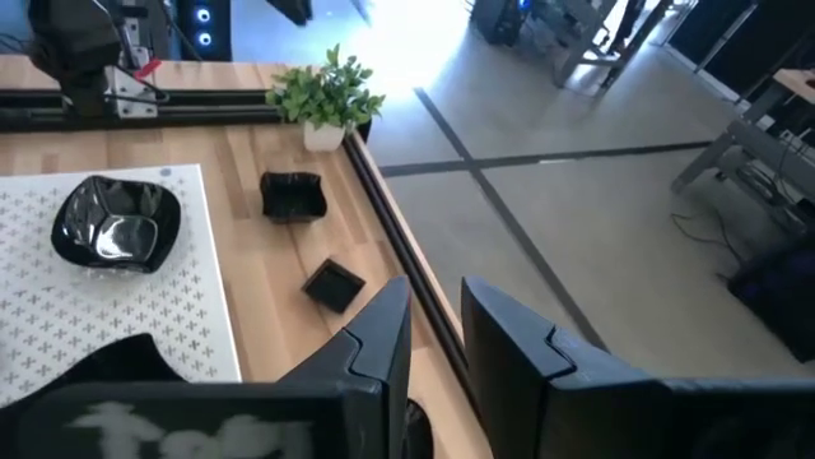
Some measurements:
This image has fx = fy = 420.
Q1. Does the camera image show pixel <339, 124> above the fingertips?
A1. yes

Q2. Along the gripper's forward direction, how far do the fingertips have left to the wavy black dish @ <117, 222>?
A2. 21.6 cm

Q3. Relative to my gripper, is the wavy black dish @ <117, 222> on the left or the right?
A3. left

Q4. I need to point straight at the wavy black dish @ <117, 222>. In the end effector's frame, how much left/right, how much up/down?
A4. 24.4 cm left, 5.8 cm down

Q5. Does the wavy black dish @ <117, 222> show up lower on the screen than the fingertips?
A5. no

